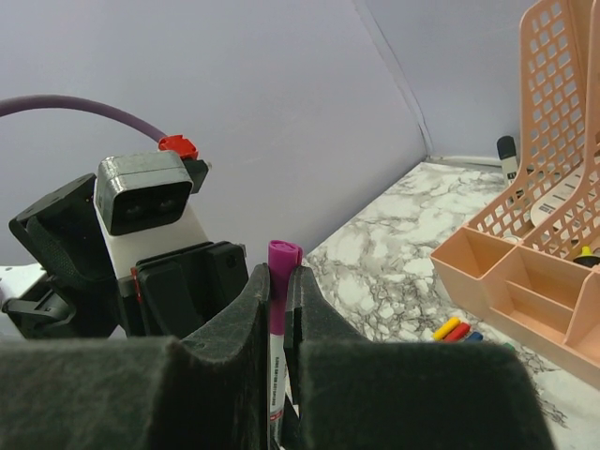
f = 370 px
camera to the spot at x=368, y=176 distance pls 86.0 centimetres
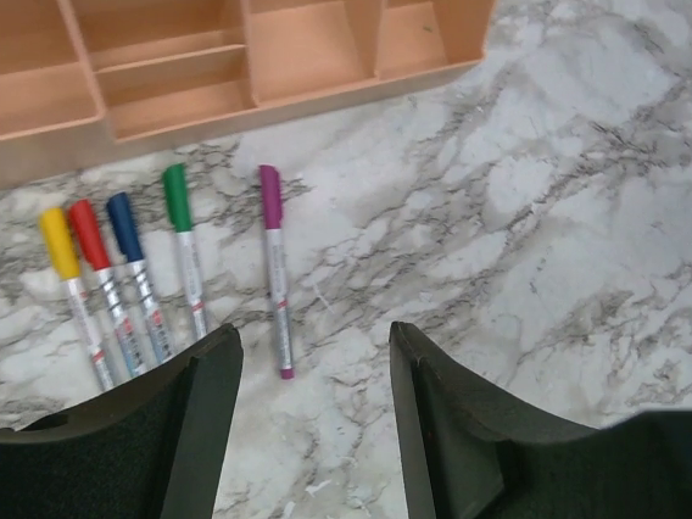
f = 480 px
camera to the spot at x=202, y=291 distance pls 29.7 centimetres
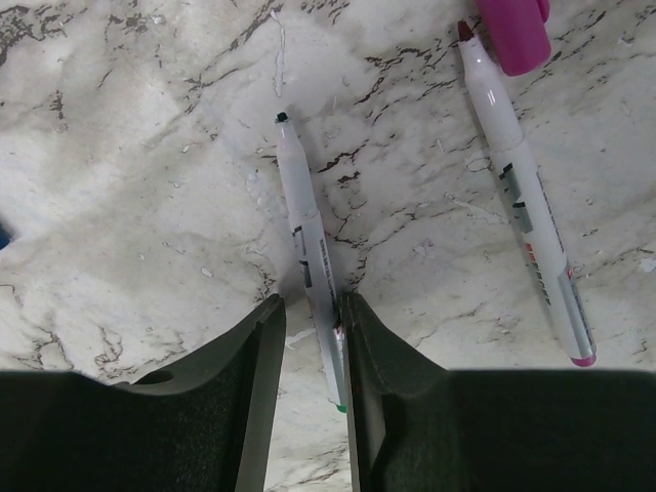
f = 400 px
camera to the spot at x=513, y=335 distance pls 15.7 centimetres
